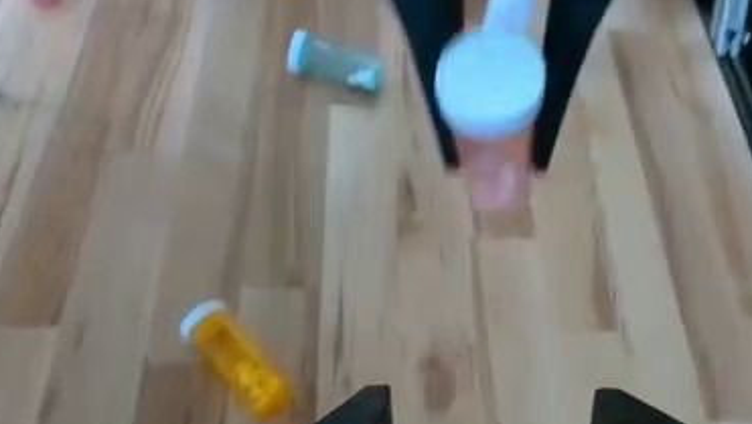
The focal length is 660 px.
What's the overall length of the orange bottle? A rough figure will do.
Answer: 69 millimetres
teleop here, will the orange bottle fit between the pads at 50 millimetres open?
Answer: yes
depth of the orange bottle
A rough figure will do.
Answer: 327 millimetres
